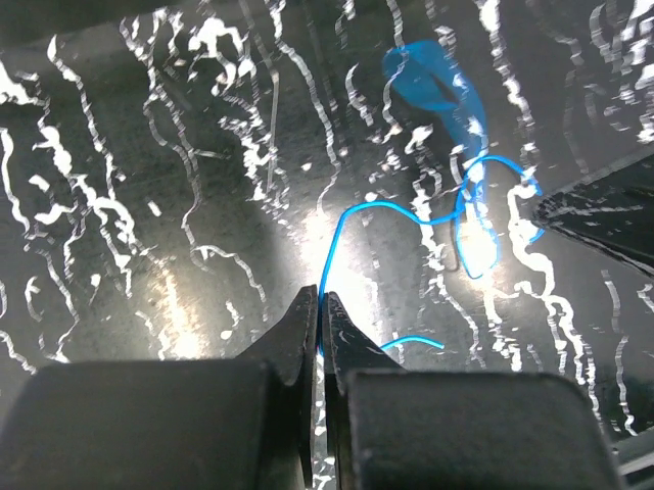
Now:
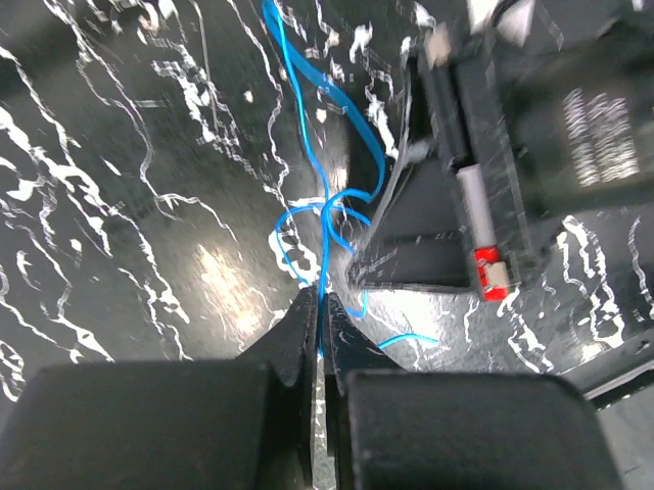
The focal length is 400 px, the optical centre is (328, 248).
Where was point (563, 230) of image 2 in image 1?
[564, 339]
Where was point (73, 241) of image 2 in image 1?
[93, 276]
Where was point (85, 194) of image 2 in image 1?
[120, 231]
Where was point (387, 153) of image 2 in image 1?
[423, 243]
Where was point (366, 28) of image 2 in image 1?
[426, 129]
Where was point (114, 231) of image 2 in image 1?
[140, 272]
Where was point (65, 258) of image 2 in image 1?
[78, 291]
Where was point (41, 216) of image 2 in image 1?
[65, 245]
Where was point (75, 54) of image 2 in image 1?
[144, 95]
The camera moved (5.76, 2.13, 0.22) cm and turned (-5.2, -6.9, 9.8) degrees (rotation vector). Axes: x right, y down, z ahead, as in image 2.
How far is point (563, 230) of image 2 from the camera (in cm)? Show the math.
Match in image 1: (564, 339)
Lens distortion: small
Without the rotation = (564, 339) rotated by (5.2, 6.9, -9.8) degrees = (641, 259)
Shift in x = 641 − 563 = 78 px
Pixels from centre = 641 − 328 = 313 px
Depth = (focal length × move right − pixels from centre × move ahead) / shift = (400 × 5.76 − 313 × 0.22) / 78 = (2304 − 68.86) / 78 = 2235.14 / 78 = 28.7 cm
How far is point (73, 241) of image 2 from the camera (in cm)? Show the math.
Match in image 1: (93, 276)
Lens distortion: small
Without the rotation = (93, 276) rotated by (5.2, 6.9, -9.8) degrees = (159, 272)
Shift in x = 159 − 73 = 86 px
Pixels from centre = 159 − 328 = -169 px
Depth = (focal length × move right − pixels from centre × move ahead) / shift = (400 × 5.76 − (-169) × 0.22) / 86 = (2304 − (-37.18)) / 86 = 2341.18 / 86 = 27.2 cm
